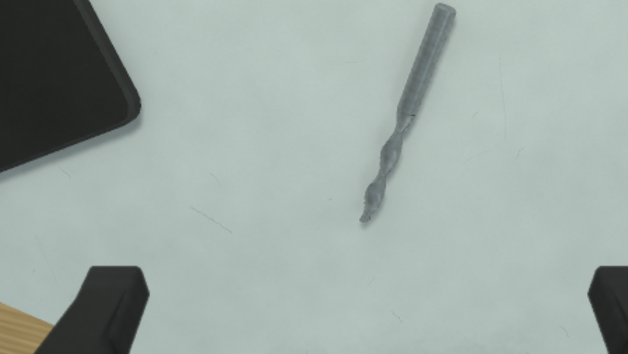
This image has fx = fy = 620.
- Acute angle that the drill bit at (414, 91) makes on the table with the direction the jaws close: 71°
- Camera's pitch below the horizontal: 62°
